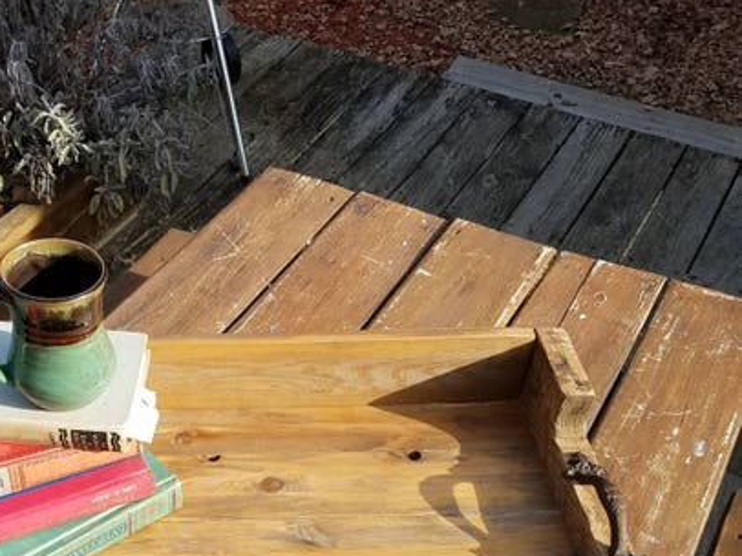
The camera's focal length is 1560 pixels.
Estimate the distance from the camera to the glazed pottery mug located at (44, 322). (Unit: cm) -> 106.1 centimeters.
Estimate the distance from the camera to the green book located at (24, 553). (Unit: cm) -> 112.4 centimeters.
Estimate the distance from the camera to the white book located at (6, 408). (Unit: cm) -> 110.2 centimeters.
Estimate the distance from the camera to the red book located at (13, 509). (Unit: cm) -> 112.5 centimeters.
Estimate the distance from the camera to the spot at (256, 417). (Unit: cm) -> 130.1 centimeters.
Estimate the distance from the camera to the spot at (485, 445). (Unit: cm) -> 129.2 centimeters.
Please verify whether the lens is less than 73 centimeters from the spot at (487, 370). (yes/no) -> No.
How far away from the viewer does the spot at (269, 476) sit, in cm? -> 124.9 centimeters.
